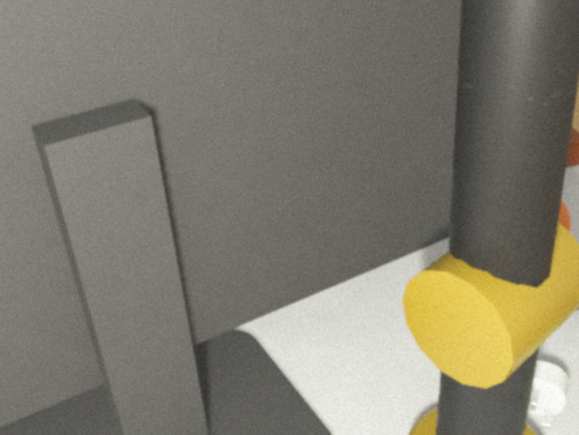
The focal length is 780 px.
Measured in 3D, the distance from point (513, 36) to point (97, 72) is 21 centimeters.
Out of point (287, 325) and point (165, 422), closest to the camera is point (165, 422).
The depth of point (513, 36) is 33 centimeters.
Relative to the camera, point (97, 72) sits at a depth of 41 centimeters.
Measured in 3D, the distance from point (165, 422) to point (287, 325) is 18 centimeters.
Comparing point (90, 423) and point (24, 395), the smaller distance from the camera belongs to point (24, 395).
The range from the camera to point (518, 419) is 46 centimeters.
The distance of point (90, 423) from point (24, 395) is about 11 centimeters.
